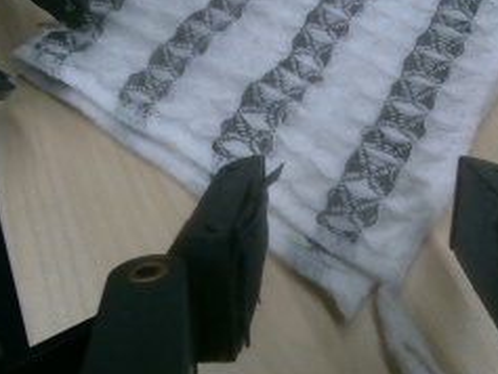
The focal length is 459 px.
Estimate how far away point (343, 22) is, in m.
0.15
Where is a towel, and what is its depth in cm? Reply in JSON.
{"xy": [347, 42], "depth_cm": 14.7}
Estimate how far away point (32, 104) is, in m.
0.14
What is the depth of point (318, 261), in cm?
11.8
